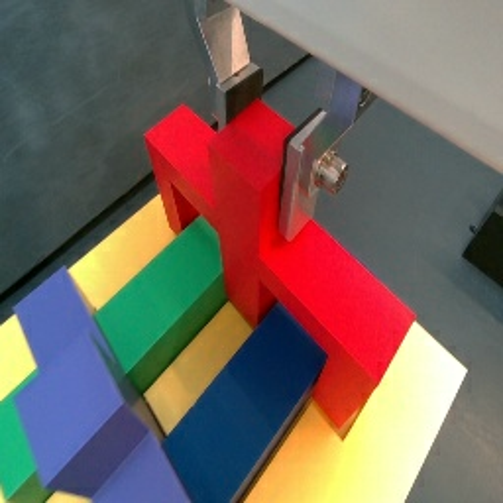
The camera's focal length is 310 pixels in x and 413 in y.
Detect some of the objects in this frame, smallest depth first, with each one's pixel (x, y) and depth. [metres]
- purple block: [79, 427]; 0.107 m
- purple block: [146, 474]; 0.130 m
- dark blue block: [224, 439]; 0.147 m
- dark blue block: [55, 313]; 0.163 m
- yellow board: [382, 456]; 0.167 m
- green block: [169, 301]; 0.182 m
- yellow board: [189, 376]; 0.189 m
- yellow board: [103, 272]; 0.225 m

